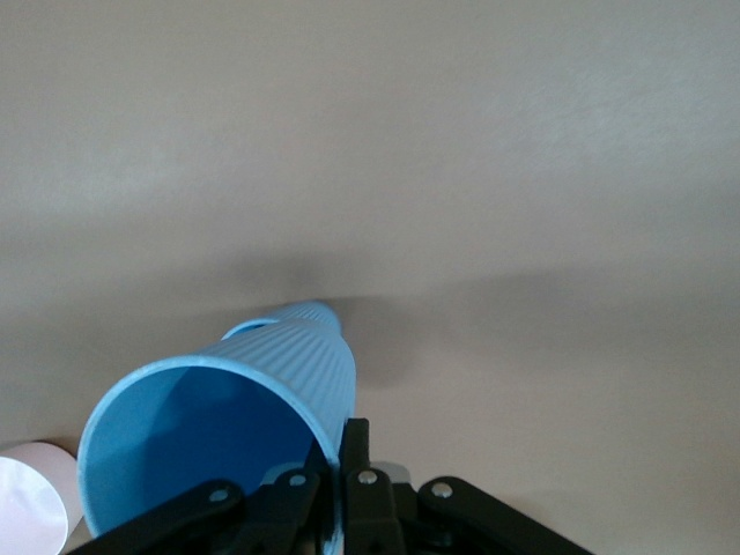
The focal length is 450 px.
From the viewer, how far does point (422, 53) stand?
1.120 feet

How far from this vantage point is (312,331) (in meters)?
0.19

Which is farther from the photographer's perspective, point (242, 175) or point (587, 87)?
point (242, 175)

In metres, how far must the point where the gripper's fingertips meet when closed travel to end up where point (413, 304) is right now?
0.23

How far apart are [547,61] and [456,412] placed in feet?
0.96

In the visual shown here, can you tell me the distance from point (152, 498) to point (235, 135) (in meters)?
0.29

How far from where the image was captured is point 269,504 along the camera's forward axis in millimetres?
106

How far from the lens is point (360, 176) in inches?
14.40

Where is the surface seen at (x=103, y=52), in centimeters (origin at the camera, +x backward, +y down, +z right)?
(-37.1, -19.0, -22.5)

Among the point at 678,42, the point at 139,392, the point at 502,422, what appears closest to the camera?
the point at 139,392

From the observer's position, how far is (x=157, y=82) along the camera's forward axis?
370 mm

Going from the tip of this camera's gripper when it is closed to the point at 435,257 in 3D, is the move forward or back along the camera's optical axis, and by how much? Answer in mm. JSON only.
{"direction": "forward", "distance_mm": 208}

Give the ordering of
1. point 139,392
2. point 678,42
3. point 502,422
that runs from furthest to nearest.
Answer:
point 502,422 → point 678,42 → point 139,392

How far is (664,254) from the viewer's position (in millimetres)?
349

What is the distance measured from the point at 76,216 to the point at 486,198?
1.193 ft

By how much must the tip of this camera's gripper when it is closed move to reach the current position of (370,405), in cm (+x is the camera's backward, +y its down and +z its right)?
(-24.3, 5.5, 0.9)

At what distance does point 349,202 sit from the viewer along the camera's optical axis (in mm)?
371

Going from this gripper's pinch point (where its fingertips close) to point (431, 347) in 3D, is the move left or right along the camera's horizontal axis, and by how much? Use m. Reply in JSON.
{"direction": "right", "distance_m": 0.062}

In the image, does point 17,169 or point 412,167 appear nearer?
point 412,167

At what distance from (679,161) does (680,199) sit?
0.094 feet

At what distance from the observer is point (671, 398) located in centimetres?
37.1

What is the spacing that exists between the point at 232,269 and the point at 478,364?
0.756 feet

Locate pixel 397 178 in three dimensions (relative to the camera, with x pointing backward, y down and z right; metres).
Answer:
(-0.363, -0.082, 0.020)

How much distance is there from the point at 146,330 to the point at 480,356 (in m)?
0.31

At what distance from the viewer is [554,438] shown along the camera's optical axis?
39.2 cm

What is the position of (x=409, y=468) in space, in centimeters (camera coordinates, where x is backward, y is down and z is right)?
(-41.6, 17.7, 3.4)

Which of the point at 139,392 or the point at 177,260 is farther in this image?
the point at 177,260
